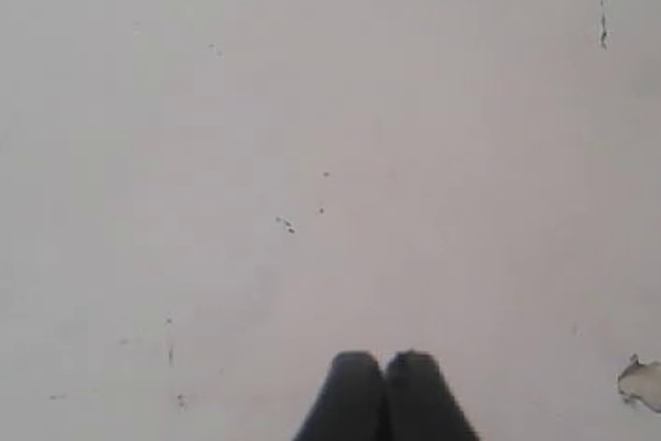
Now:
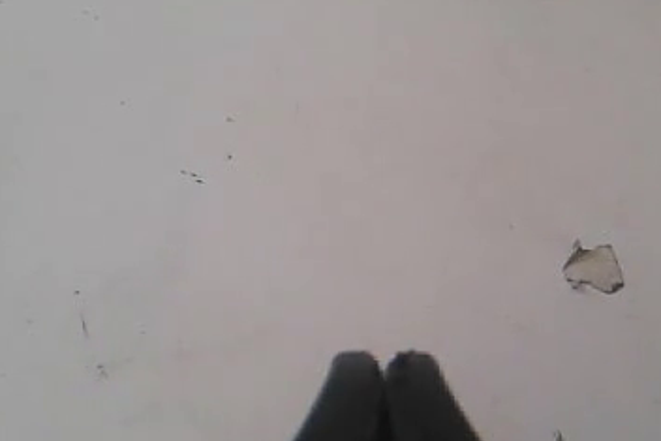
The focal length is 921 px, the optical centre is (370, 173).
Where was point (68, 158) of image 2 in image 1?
[175, 188]
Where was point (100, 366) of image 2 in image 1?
[179, 397]
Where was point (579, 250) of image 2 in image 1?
[635, 363]
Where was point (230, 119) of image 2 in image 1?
[326, 173]
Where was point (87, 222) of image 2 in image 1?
[184, 253]
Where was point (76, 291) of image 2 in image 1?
[166, 320]
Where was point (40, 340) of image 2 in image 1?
[129, 361]
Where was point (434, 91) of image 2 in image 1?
[520, 177]
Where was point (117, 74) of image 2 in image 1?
[229, 111]
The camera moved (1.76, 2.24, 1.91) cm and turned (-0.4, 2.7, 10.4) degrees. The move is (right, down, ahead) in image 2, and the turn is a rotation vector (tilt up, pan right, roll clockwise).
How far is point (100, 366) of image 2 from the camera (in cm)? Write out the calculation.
Match in image 1: (179, 397)
Lens distortion: small
With the camera's turn undone = (179, 397) rotated by (0.4, -2.7, -10.4) degrees = (177, 427)
Disparity in x = 177 − 100 = 77 px
Pixels from centre = 177 − 370 = -193 px
Depth = (focal length × move right − pixels from centre × move ahead) ÷ disparity = (921 × 1.76 − (-193) × 1.91) ÷ 77 = (1620.96 − (-368.63)) ÷ 77 = 1989.59 ÷ 77 = 25.8 cm
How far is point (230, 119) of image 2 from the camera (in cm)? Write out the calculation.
Match in image 1: (326, 173)
Lens distortion: small
With the camera's turn undone = (326, 173) rotated by (0.4, -2.7, -10.4) degrees = (283, 179)
Disparity in y = 179 − 119 = 60 px
Pixels from centre = 179 − 173 = 6 px
Depth = (focal length × move down − pixels from centre × move ahead) ÷ disparity = (921 × 2.24 − 6 × 1.91) ÷ 60 = (2063.04 − 11.46) ÷ 60 = 2051.58 ÷ 60 = 34.2 cm
